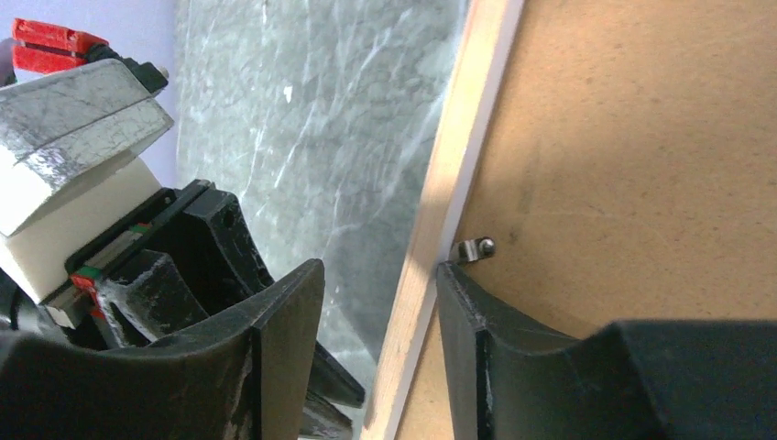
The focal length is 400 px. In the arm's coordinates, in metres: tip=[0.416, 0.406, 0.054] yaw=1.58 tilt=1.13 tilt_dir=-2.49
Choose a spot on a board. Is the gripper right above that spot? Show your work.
Board: pixel (621, 201)
Where the gripper would land: (414, 263)
Offset right in the image: about 0.073 m
Offset up in the image: about 0.025 m
Image right, in the arm's axes = (cos(yaw), sin(yaw)) = (cos(1.58), sin(1.58)) = (-0.009, 1.000)
Image up, in the arm's axes = (-sin(yaw), cos(yaw)) = (-1.000, -0.009)
Move = offset right * image right + offset up * image up = 0.073 * (-0.009, 1.000) + 0.025 * (-1.000, -0.009) = (-0.026, 0.073) m
Goal = tip + move = (0.416, 0.406) + (-0.026, 0.073) = (0.390, 0.479) m
Distance to move = sqrt((-0.026)^2 + 0.073^2) = 0.077 m
Lined up (within 0.02 m)? 0.077 >= 0.02, so no
